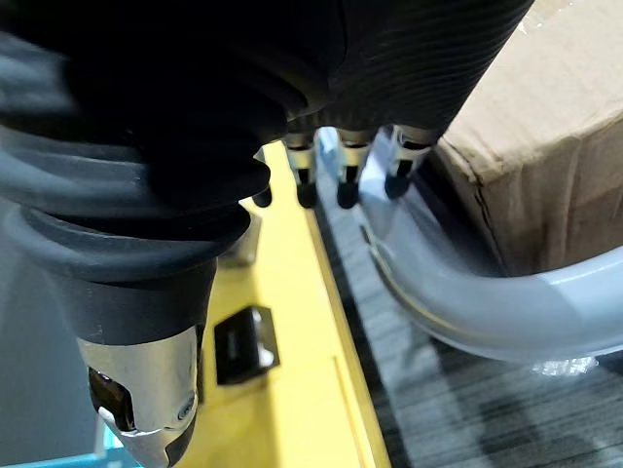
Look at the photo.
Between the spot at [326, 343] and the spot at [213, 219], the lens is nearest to the spot at [213, 219].
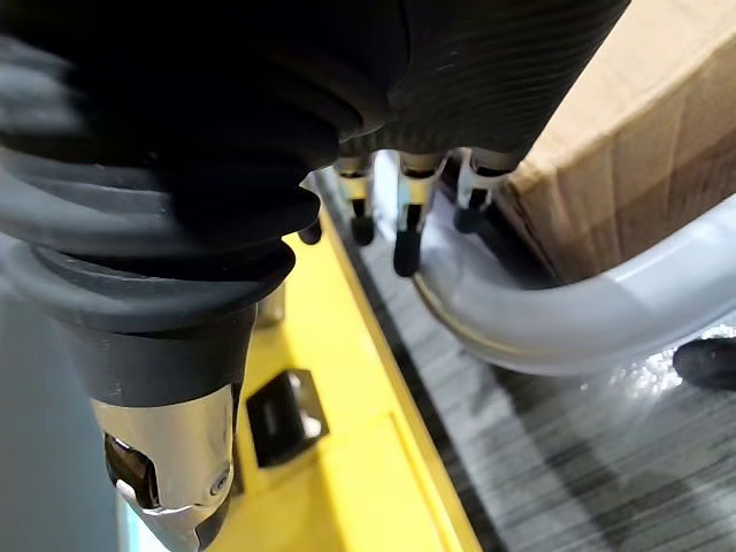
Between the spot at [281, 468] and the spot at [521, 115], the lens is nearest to the spot at [521, 115].
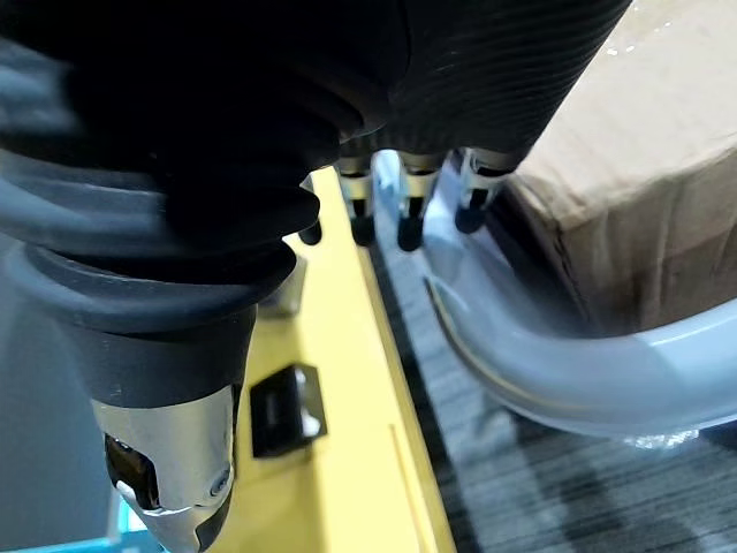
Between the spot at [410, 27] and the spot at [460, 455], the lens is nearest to the spot at [410, 27].
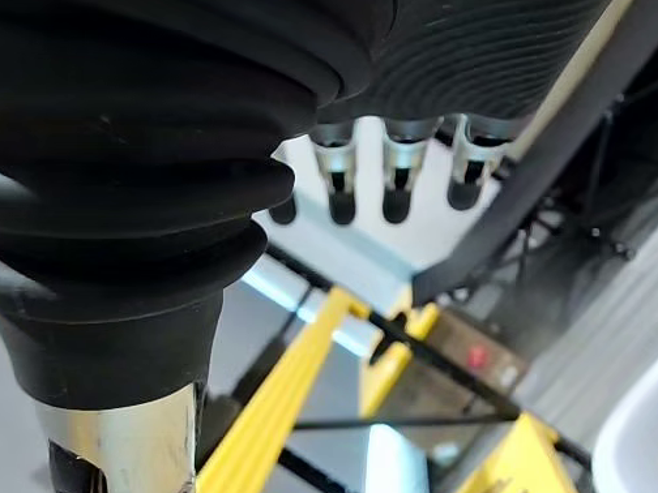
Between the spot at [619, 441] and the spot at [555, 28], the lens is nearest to the spot at [555, 28].
